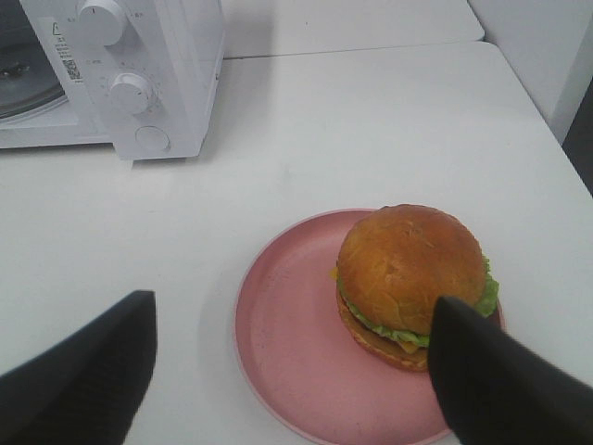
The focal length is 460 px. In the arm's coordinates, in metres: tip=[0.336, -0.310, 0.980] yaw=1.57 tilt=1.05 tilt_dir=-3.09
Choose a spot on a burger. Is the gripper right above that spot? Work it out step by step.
Burger: at (411, 282)
Going straight down, the gripper lands: below the image
Offset right in the image ~ 0.067 m
Offset up in the image ~ 0.101 m
Image right, in the arm's axes = (cos(yaw), sin(yaw)) = (cos(1.57), sin(1.57)) = (0.001, 1.000)
Image up, in the arm's axes = (-sin(yaw), cos(yaw)) = (-1.000, 0.001)
Move = offset right * image right + offset up * image up = 0.067 * (0.001, 1.000) + 0.101 * (-1.000, 0.001) = (-0.101, 0.067) m
Goal = tip + move = (0.336, -0.310) + (-0.101, 0.067) = (0.235, -0.243) m
Length of the move = sqrt((-0.101)**2 + 0.067**2) = 0.121 m
Lined up (within 0.02 m)? 0.121 >= 0.02, so no
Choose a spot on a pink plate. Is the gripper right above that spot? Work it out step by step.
Pink plate: at (286, 352)
Going straight down, the gripper lands: below the image
Offset right in the image ~ -0.022 m
Offset up in the image ~ 0.089 m
Image right, in the arm's axes = (cos(yaw), sin(yaw)) = (cos(1.57), sin(1.57)) = (0.001, 1.000)
Image up, in the arm's axes = (-sin(yaw), cos(yaw)) = (-1.000, 0.001)
Move = offset right * image right + offset up * image up = -0.022 * (0.001, 1.000) + 0.089 * (-1.000, 0.001) = (-0.089, -0.022) m
Goal = tip + move = (0.336, -0.310) + (-0.089, -0.022) = (0.247, -0.332) m
Length of the move = sqrt((-0.089)**2 + (-0.022)**2) = 0.092 m
Lined up (within 0.02 m)? 0.092 >= 0.02, so no
